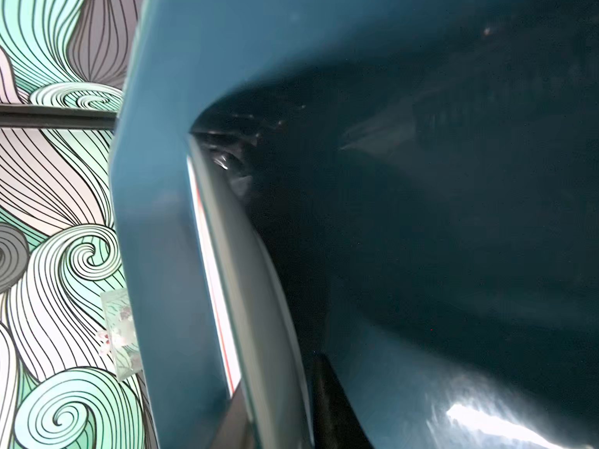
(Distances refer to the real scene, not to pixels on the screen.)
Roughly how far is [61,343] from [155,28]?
684 millimetres

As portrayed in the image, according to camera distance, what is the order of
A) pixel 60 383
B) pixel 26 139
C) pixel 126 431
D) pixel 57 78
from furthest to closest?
pixel 126 431 → pixel 60 383 → pixel 26 139 → pixel 57 78

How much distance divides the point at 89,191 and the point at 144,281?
0.481 metres

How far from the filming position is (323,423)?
65 millimetres

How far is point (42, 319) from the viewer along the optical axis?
486 millimetres

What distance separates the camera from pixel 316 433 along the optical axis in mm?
64

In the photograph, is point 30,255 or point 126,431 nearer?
point 30,255

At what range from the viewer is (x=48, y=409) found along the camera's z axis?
492 millimetres

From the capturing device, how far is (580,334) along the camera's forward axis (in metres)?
0.069

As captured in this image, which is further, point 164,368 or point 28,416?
point 28,416

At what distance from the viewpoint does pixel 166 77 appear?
76 mm

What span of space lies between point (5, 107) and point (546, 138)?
2.329ft

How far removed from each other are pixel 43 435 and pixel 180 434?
0.539 metres

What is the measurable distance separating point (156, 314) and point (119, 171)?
109 mm

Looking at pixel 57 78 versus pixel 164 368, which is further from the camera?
pixel 57 78

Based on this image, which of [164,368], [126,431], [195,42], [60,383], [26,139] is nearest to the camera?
[195,42]

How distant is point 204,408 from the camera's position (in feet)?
0.713

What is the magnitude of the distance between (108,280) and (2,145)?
30.2 cm

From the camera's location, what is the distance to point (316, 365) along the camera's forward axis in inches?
3.36

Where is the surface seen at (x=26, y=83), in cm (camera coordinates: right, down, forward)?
(-44.0, -21.3, 39.4)

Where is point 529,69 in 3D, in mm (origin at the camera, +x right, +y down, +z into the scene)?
(51, -33, 61)

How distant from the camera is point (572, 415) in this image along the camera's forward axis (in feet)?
0.239

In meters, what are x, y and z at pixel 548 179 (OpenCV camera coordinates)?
(0.059, -0.010, 0.065)
